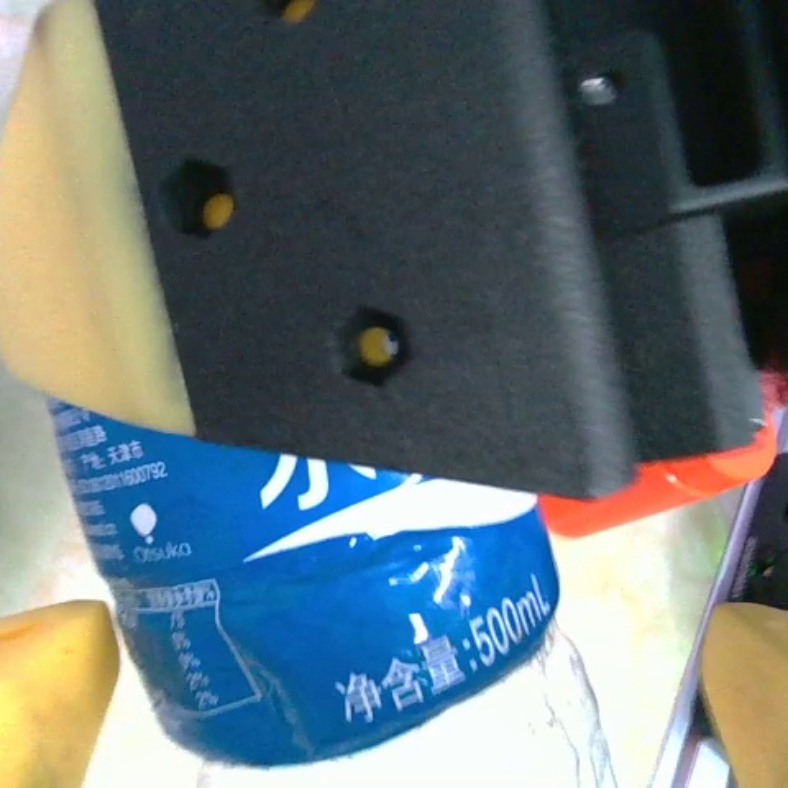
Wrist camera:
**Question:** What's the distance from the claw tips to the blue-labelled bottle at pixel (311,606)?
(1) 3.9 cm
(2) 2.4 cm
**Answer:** 2

